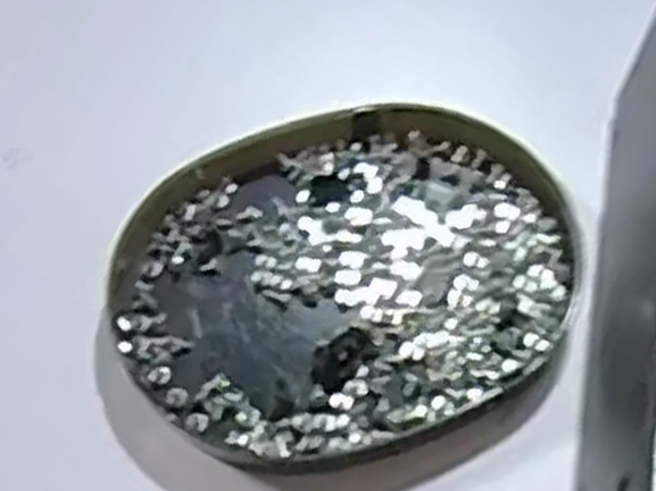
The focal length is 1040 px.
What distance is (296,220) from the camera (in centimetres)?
38.4

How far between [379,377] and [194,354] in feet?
0.205

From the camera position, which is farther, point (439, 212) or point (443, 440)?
point (439, 212)

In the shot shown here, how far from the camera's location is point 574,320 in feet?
1.214

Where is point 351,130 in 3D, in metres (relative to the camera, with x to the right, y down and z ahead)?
(0.009, -0.044, 0.398)

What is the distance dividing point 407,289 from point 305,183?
5.5 cm

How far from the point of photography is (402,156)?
15.66 inches

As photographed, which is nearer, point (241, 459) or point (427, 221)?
point (241, 459)

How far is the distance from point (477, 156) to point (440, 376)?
8.9 centimetres

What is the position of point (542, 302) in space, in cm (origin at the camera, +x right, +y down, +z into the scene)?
(7.3, 1.9, 37.4)

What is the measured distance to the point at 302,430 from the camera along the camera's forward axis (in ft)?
1.136

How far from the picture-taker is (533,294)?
0.375 metres

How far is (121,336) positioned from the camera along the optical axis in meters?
0.355

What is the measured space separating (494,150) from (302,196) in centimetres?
7.6

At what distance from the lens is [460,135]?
1.326 ft

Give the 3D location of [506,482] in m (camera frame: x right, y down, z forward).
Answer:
(0.055, 0.073, 0.345)

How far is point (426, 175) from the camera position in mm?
396

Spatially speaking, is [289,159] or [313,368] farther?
[289,159]

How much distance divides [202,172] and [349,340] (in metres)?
0.083

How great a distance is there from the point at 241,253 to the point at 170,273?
0.087 ft

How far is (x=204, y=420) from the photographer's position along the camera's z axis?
0.346 metres
